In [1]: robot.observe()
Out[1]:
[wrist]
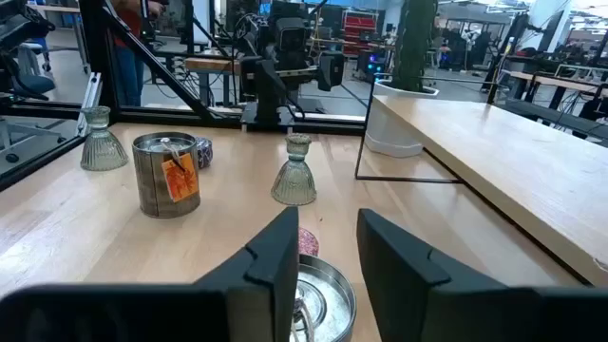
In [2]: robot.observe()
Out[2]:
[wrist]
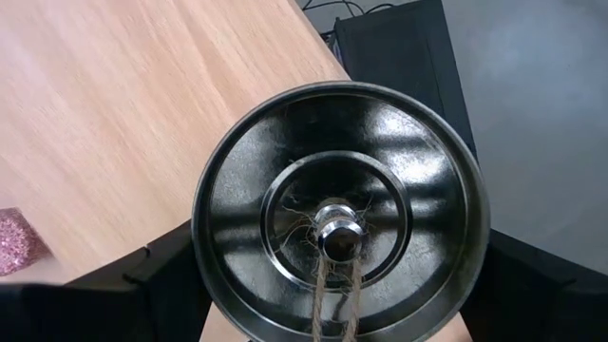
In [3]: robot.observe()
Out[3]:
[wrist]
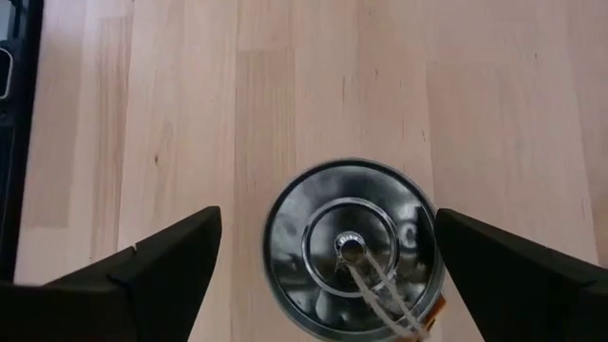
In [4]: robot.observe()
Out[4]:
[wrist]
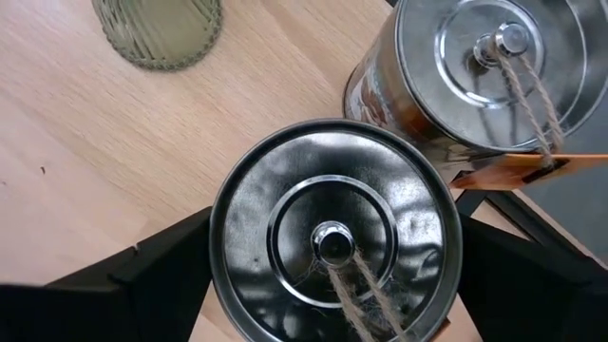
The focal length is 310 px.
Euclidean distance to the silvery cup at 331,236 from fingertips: 21 mm
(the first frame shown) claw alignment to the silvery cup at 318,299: Left by 1 mm, then down by 84 mm
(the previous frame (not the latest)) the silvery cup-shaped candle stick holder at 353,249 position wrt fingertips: Right by 12 mm, then down by 21 mm, then forward by 13 mm
